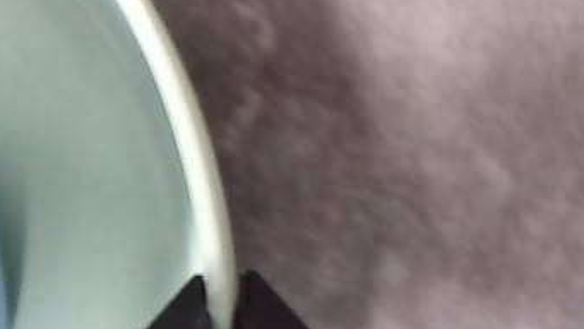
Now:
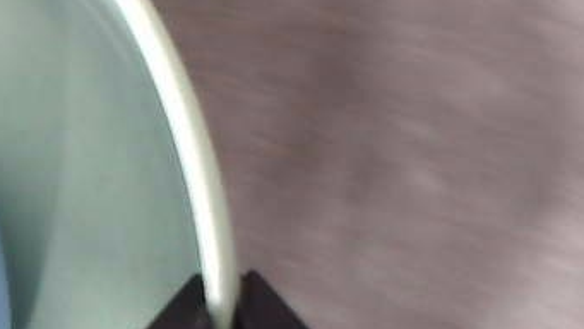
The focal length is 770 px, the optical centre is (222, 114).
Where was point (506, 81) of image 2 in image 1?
out of view
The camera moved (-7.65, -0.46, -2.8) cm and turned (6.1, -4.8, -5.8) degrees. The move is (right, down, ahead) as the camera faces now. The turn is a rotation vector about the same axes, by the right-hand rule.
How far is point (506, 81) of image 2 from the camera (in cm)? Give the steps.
Same point in image 1: out of view, so can't triangulate
Depth by eye ≈ 19.1 cm
